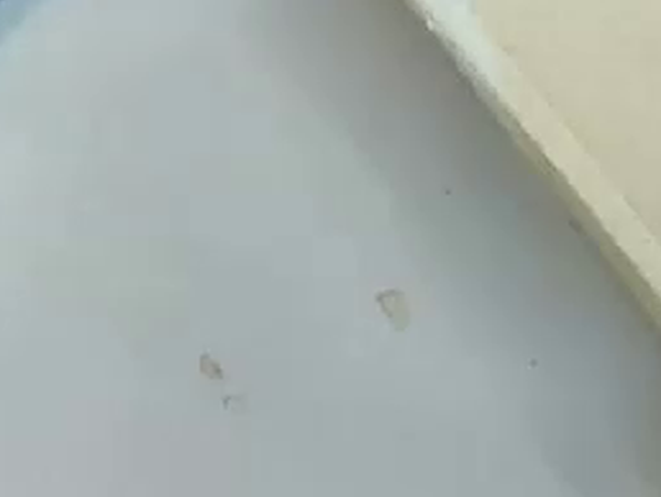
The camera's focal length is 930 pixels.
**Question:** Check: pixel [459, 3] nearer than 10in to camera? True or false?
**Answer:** True.

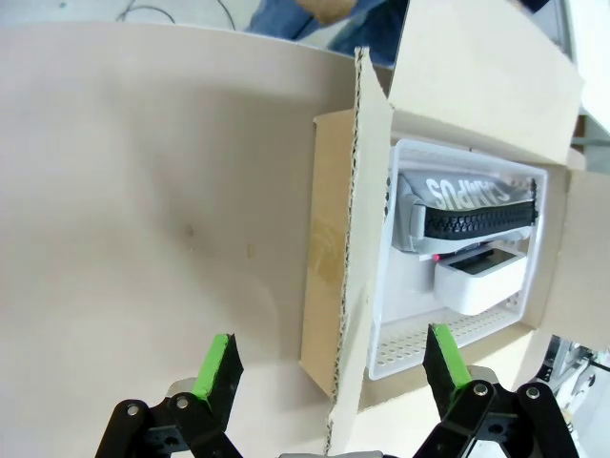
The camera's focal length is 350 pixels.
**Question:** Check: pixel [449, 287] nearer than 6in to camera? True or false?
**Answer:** False.

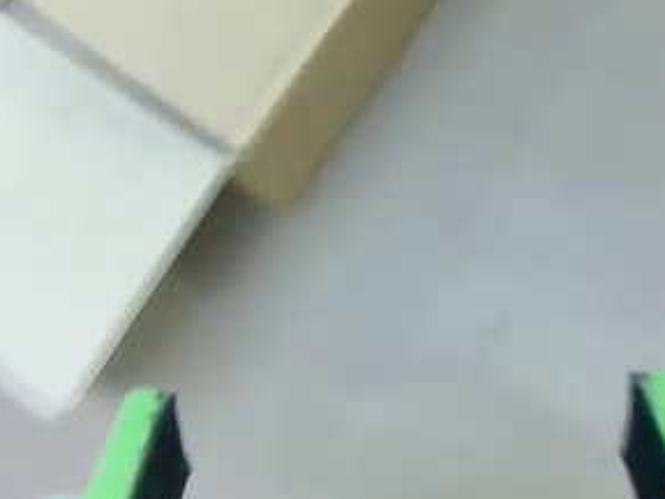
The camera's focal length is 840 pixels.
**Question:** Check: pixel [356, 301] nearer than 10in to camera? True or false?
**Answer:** False.

